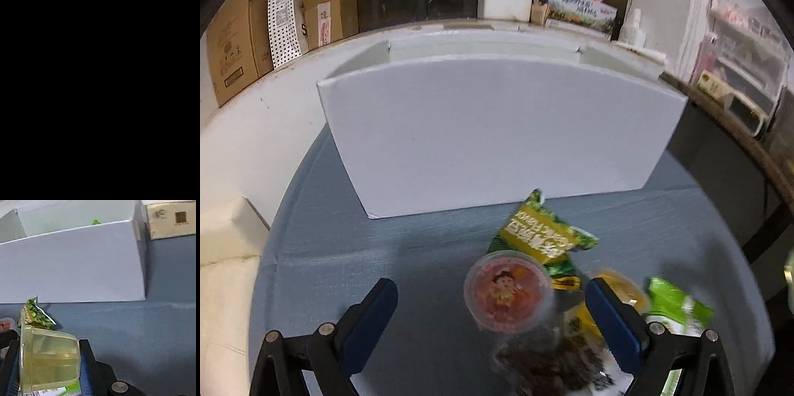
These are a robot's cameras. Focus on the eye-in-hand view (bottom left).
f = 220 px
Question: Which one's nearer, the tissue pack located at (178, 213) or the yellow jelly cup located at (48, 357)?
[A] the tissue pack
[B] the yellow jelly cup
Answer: [B]

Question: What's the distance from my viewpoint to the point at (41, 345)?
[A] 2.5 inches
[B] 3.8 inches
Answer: [B]

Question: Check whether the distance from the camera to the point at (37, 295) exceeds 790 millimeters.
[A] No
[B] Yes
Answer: [A]

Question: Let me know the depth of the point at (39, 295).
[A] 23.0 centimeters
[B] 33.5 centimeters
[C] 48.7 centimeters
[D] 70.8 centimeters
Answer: [B]

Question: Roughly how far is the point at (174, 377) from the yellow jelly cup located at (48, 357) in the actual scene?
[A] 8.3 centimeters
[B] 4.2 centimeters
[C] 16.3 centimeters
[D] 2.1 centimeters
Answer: [C]

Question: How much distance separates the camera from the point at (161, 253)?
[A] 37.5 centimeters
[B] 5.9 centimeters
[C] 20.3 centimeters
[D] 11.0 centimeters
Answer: [A]

